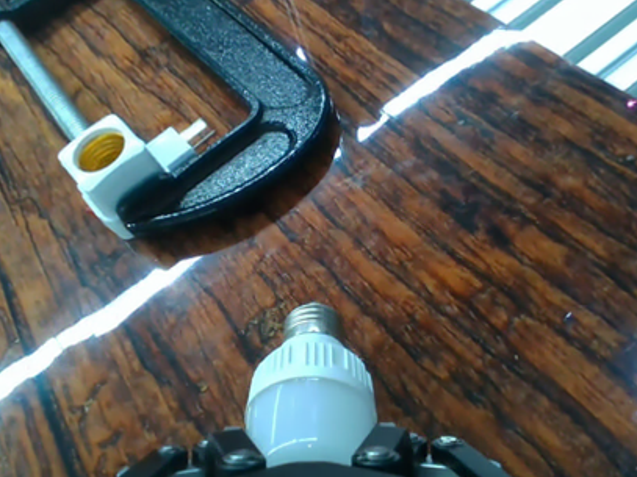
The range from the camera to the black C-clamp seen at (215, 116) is 42.4 cm.
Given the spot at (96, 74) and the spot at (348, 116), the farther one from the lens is the spot at (96, 74).
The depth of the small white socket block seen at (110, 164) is 35.9 cm.
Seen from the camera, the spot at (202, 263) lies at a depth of 37.1 cm.
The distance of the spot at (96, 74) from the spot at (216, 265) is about 18.8 cm.
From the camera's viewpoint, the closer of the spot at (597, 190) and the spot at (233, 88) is the spot at (597, 190).
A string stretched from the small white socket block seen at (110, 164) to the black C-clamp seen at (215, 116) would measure 8.6 cm.
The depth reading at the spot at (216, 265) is 36.8 cm.
